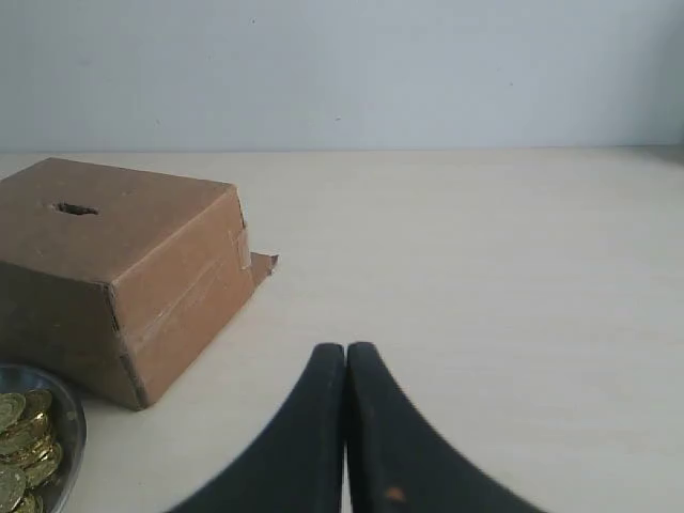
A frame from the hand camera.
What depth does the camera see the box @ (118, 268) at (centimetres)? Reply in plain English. The z-distance from the camera to the box @ (118, 268) is 30.5cm.
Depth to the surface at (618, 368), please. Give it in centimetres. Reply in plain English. The distance from the camera to the surface at (618, 368) is 35.6cm.
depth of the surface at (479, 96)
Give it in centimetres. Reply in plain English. In camera coordinates, the surface at (479, 96) has a depth of 63.8cm.
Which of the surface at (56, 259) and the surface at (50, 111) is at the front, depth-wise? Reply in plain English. From the camera's viewpoint, the closer of the surface at (56, 259) and the surface at (50, 111) is the surface at (56, 259).
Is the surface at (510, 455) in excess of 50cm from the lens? No.
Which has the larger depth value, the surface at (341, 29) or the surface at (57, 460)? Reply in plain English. Of the surface at (341, 29) and the surface at (57, 460), the one farther from the camera is the surface at (341, 29).
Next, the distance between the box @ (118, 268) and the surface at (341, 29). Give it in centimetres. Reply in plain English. The 3D distance between the box @ (118, 268) and the surface at (341, 29) comes to 42.2cm.
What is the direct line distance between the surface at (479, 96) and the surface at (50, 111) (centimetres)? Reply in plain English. The distance separating the surface at (479, 96) and the surface at (50, 111) is roughly 56.8cm.
